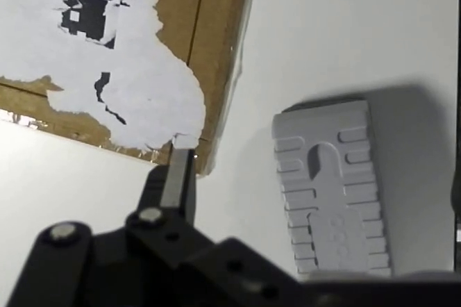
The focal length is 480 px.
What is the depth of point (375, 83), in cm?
29.1
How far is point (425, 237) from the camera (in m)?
0.314
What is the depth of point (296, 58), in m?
0.295
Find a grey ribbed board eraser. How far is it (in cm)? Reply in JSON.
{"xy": [320, 133], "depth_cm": 25.8}
